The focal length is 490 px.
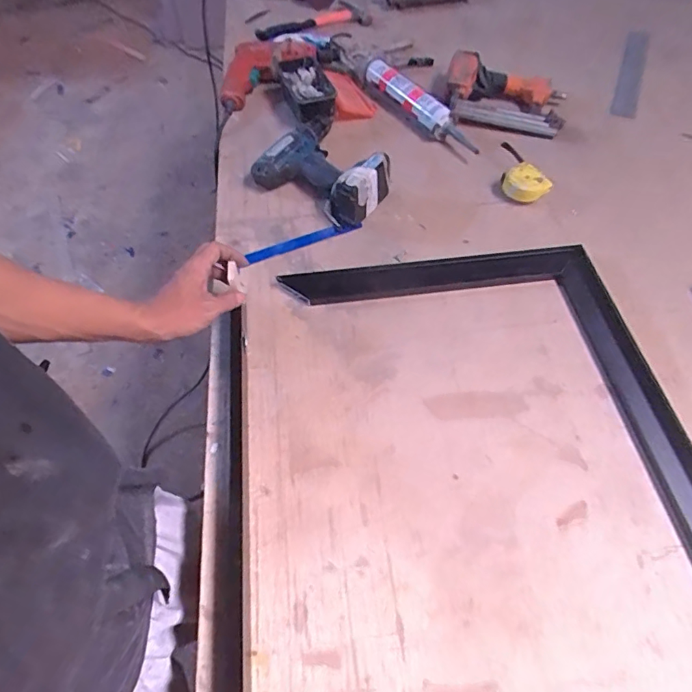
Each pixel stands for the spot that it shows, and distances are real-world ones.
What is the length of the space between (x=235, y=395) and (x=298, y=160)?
441mm

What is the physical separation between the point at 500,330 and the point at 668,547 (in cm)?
30.3

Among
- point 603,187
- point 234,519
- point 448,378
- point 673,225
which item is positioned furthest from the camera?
point 603,187

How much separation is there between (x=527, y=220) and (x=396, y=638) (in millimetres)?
593

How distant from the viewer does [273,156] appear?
2.568 ft

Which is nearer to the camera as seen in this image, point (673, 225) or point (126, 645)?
point (126, 645)

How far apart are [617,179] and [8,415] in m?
0.892

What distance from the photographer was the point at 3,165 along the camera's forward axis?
1.962m

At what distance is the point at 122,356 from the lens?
1566 millimetres

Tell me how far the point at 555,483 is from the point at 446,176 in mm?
549

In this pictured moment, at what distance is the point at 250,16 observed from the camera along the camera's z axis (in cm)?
111.3

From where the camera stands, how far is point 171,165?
6.798 ft

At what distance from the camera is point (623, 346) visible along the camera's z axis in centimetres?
60.4

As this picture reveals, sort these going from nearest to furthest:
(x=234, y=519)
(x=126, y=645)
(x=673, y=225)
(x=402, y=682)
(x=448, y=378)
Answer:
1. (x=126, y=645)
2. (x=402, y=682)
3. (x=234, y=519)
4. (x=448, y=378)
5. (x=673, y=225)

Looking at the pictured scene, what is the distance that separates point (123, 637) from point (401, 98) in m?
0.900

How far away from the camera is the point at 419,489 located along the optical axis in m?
0.552

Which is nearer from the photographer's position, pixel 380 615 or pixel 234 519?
pixel 380 615

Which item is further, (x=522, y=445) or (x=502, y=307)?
(x=502, y=307)

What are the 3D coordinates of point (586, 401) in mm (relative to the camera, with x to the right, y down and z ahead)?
(294, 68, 596)

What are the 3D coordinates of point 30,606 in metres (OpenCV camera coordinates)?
(-0.191, 0.158, 0.294)

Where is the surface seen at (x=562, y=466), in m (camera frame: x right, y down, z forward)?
(0.249, 0.138, 0.561)

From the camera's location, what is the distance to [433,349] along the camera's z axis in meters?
0.646

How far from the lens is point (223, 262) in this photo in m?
0.628
